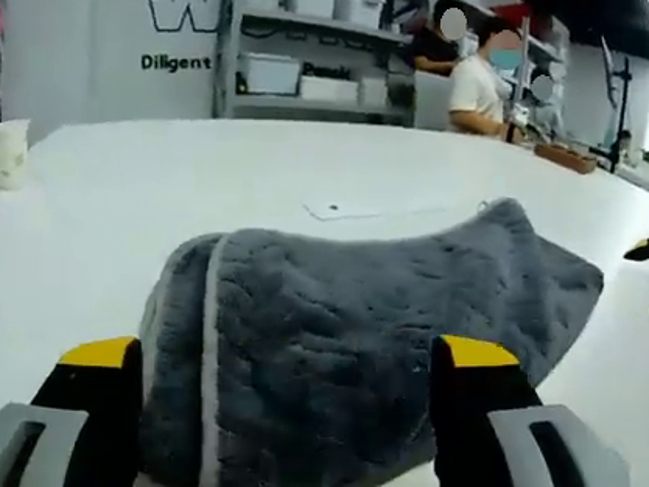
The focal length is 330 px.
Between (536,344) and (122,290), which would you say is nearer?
(536,344)

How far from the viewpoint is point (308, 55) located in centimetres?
237.9

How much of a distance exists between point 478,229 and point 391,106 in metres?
2.453

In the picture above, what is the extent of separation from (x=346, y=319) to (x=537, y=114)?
104.33 inches

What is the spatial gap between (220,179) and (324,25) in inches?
74.33

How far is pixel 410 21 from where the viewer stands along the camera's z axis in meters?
2.297

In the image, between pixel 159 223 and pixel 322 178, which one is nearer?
pixel 159 223

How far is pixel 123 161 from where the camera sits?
42.9 centimetres

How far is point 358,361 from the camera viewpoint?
14.4cm

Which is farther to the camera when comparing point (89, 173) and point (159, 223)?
point (89, 173)

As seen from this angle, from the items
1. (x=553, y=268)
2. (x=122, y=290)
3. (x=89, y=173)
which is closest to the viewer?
(x=122, y=290)

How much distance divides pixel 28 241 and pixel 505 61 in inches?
69.28

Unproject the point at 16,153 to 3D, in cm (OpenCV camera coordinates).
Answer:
(-39.1, -10.0, 27.0)

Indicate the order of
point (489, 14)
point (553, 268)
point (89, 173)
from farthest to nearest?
point (489, 14) > point (89, 173) > point (553, 268)

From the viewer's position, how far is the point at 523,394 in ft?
0.253

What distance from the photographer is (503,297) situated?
0.200m

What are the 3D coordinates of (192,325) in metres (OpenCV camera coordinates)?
(-0.066, 0.044, 0.155)

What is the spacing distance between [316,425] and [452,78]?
1615 millimetres

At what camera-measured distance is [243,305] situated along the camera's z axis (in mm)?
159

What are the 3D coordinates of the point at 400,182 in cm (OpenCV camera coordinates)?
(12.1, -9.2, 50.3)

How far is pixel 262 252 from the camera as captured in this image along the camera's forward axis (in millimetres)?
193

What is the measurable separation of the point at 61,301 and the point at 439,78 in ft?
6.080

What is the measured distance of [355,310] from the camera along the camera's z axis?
17.2cm
